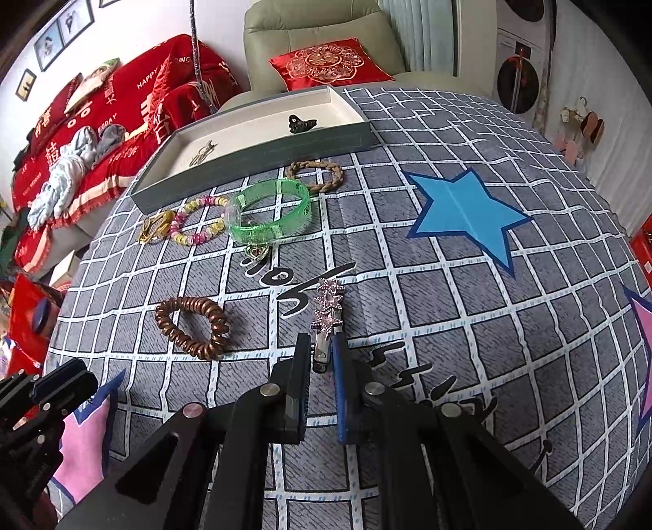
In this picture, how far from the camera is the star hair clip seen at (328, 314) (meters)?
0.146 meters
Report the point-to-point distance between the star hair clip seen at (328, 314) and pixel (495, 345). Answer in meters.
0.106 meters
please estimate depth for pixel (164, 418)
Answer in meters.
0.121 meters
